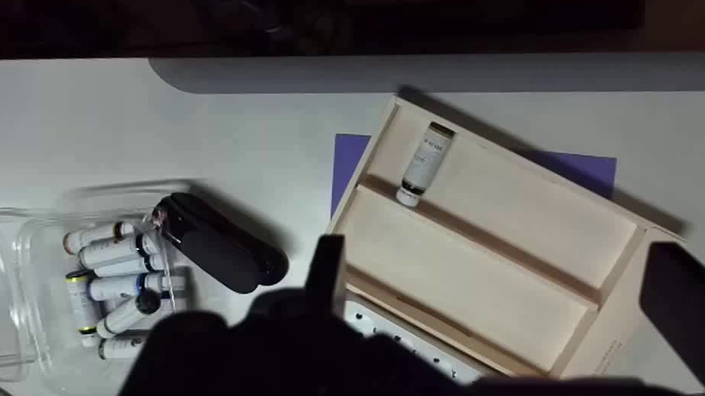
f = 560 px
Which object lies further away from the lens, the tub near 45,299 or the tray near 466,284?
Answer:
the tub
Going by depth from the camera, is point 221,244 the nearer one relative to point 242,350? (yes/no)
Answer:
no
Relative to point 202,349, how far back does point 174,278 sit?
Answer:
46.4 cm
